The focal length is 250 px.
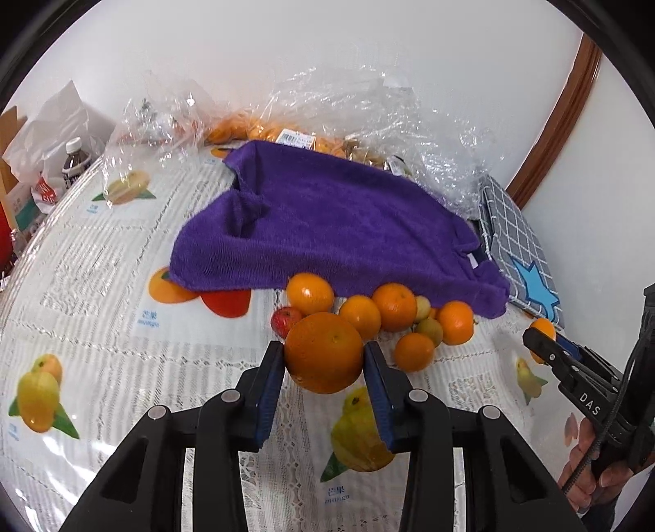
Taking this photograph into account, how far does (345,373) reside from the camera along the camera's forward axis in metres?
0.104

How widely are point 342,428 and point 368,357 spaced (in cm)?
8.0

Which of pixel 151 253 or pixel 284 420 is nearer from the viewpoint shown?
pixel 284 420

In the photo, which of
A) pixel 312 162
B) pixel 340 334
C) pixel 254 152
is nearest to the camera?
pixel 340 334

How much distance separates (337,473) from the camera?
124 millimetres

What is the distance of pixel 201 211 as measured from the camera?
183mm

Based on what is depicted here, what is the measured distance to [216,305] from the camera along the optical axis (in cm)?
17.4

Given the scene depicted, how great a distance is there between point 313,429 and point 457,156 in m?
0.446

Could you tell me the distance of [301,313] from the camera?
0.587ft

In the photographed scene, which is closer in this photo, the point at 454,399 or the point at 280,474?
the point at 280,474

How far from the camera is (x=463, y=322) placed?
0.201m

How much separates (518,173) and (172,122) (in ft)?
2.750

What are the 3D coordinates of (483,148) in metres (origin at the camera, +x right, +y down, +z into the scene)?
(0.259, -0.218, 0.302)

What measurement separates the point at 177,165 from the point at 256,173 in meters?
0.116

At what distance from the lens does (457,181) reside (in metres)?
0.374

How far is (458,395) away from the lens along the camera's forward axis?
18.8 centimetres

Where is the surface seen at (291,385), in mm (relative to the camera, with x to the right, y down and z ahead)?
(-21, 68, 157)

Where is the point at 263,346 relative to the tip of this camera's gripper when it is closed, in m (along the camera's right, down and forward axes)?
(-0.041, 0.008, 0.037)

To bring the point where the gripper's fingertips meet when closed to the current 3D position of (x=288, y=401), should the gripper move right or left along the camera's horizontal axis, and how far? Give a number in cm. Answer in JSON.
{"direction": "left", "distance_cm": 2.2}

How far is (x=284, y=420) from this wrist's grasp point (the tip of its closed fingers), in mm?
57

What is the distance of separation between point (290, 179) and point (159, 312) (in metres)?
0.230

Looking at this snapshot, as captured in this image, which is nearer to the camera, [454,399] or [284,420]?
[284,420]

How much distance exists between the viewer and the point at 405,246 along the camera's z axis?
291mm

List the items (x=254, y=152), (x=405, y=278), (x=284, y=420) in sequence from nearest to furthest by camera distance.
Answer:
(x=284, y=420) → (x=405, y=278) → (x=254, y=152)

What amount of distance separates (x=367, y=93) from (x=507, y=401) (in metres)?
0.511

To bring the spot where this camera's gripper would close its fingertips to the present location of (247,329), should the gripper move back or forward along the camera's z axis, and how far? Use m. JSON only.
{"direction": "forward", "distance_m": 0.041}

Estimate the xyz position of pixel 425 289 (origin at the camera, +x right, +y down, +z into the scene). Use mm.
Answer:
(97, 5, 225)
